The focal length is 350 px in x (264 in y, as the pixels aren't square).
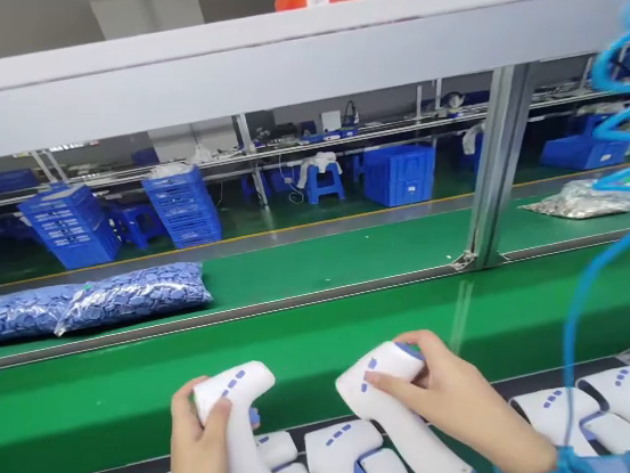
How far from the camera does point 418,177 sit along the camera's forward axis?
3747mm

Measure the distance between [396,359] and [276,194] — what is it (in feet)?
15.507

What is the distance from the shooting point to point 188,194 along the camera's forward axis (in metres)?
3.118

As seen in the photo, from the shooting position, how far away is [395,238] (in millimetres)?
1085

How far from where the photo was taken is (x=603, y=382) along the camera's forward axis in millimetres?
426

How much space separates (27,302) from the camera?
71.1cm

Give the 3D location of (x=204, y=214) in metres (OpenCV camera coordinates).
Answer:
(-1.084, -0.280, 3.439)

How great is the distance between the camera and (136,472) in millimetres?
329

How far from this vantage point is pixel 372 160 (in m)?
4.083

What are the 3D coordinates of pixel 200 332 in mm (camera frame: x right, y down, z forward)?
(-199, 221, 571)

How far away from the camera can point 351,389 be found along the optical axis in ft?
0.991

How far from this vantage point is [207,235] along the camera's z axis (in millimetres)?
3488

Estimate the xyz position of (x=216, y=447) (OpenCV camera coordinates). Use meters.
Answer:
(-0.080, 0.233, 0.253)
